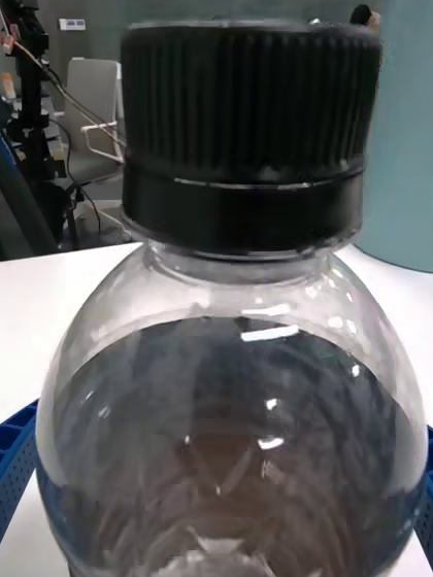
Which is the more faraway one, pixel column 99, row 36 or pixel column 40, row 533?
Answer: Pixel column 99, row 36.
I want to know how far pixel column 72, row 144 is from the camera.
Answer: Around 7.1 ft.
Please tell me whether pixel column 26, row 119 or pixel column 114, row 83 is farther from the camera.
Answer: Pixel column 114, row 83.
